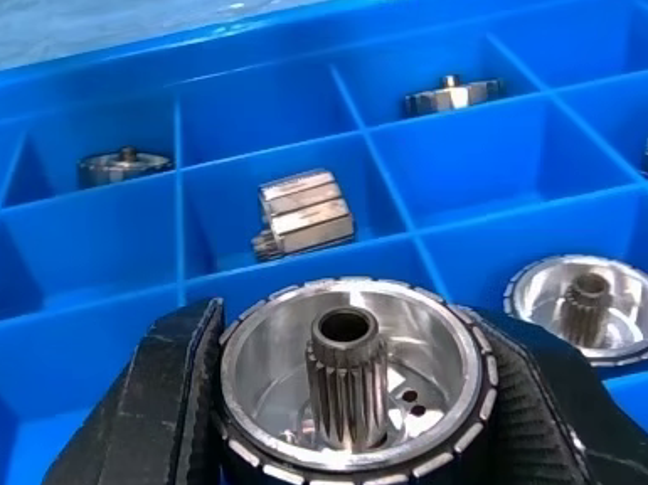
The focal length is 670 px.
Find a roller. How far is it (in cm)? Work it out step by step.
Position in the image: (345, 428)
Edge pixels: (216, 417), (487, 444)
Size in pixels = sqrt((487 - 216)^2 + (444 - 417)^2) = 272 px
Real size ≈ 3.1 cm
Distance = focal length * real size / size in pixels = 670 * 3.1 / 272 = 7.6 cm
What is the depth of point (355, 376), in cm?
7.4
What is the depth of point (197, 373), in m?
0.07
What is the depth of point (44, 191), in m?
0.22
